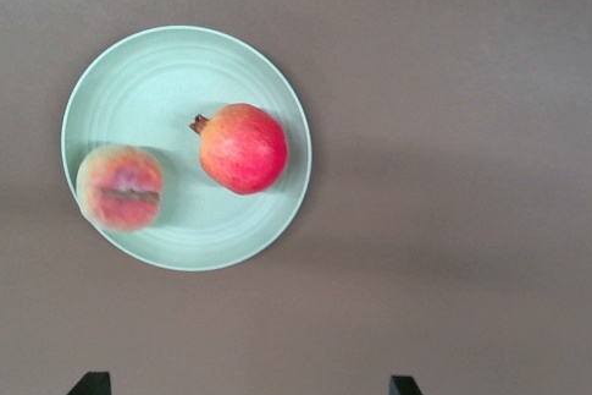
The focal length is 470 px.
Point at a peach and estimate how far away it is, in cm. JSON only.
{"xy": [119, 176], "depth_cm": 39.5}
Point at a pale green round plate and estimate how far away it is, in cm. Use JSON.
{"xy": [162, 76], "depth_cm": 43.2}
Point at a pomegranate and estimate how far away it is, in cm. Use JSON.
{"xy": [243, 149], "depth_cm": 38.4}
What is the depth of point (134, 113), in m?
0.44
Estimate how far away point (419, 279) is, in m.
0.51
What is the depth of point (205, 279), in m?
0.50
